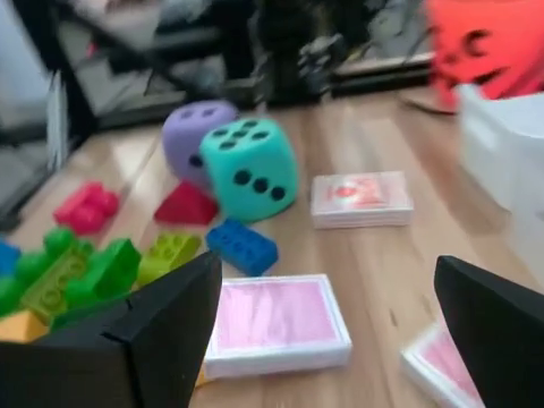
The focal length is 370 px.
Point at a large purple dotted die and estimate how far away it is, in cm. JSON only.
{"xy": [197, 118], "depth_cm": 42.2}
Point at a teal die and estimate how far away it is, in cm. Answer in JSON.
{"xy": [245, 149], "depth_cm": 33.7}
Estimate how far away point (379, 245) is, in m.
0.326
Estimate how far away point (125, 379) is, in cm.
5.8
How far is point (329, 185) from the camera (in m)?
0.381
